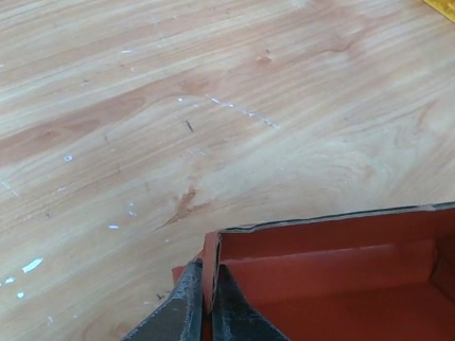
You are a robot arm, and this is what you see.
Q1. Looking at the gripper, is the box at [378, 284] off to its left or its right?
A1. right

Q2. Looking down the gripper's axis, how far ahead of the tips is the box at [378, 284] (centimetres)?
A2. approx. 2.5 centimetres

